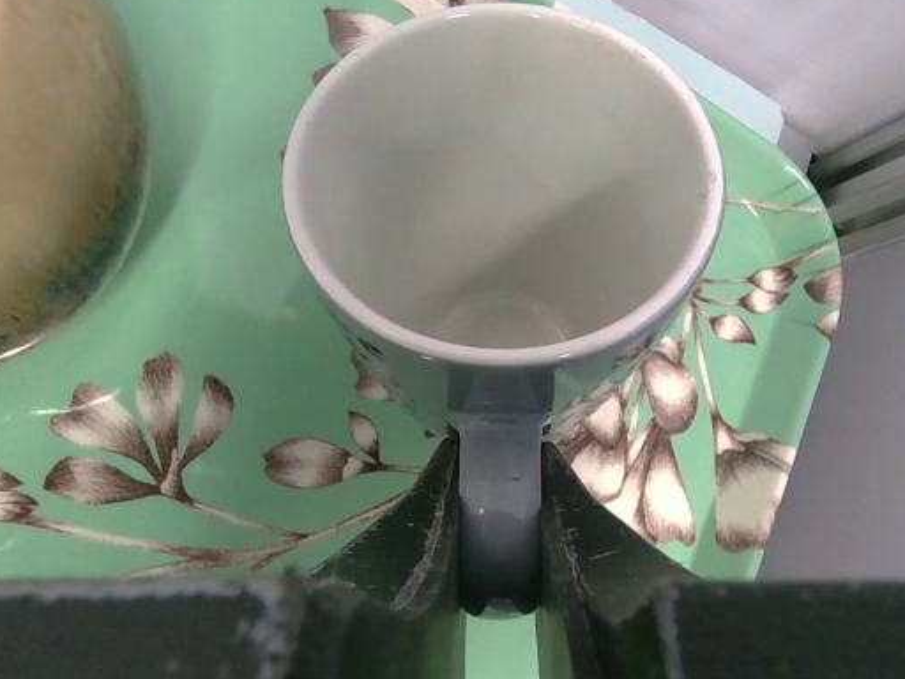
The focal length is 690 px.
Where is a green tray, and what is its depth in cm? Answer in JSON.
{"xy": [193, 428], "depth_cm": 17.1}
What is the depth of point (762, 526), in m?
0.21
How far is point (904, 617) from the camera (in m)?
0.03
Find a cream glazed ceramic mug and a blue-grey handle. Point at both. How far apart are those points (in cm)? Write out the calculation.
Cream glazed ceramic mug: at (504, 175), depth ≈ 14.3 cm
Blue-grey handle: at (501, 450), depth ≈ 11.4 cm
Gap across the image ≈ 5.3 cm
Depth gap = 14.3 - 11.4 = 2.9 cm
Straight-line distance = √(gap across the image² + depth gap²) = √(5.3² + 2.9²) = 6.0 cm
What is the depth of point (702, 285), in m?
0.22
